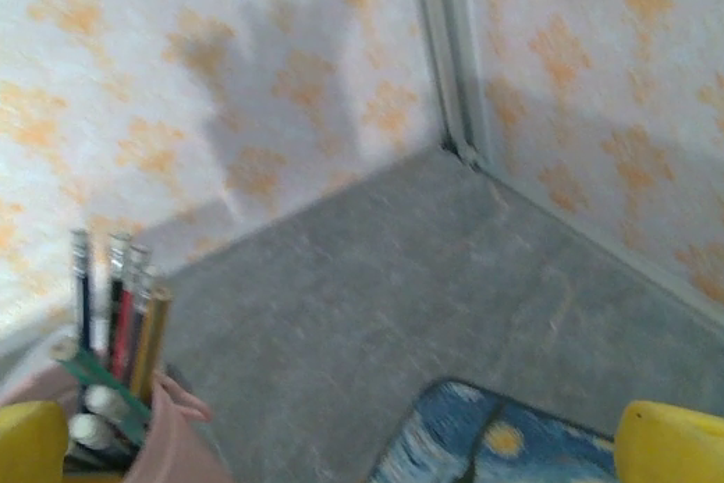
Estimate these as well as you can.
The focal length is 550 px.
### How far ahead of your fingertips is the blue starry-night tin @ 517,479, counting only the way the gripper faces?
2.5 inches.

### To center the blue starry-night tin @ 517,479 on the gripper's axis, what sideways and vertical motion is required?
Right by 2.4 inches / down by 3.6 inches.

